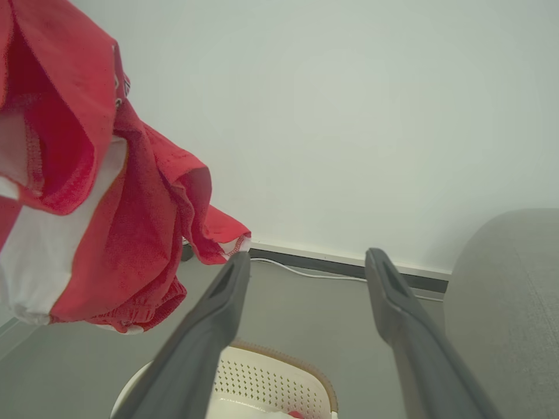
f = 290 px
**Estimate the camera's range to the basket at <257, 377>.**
approximately 0.485 meters

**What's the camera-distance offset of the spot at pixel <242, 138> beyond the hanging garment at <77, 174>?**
approximately 0.605 meters

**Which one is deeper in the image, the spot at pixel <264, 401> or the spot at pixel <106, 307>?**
the spot at pixel <264, 401>

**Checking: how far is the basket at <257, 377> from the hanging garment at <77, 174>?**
approximately 0.474 meters

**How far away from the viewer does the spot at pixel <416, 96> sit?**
approximately 0.542 meters

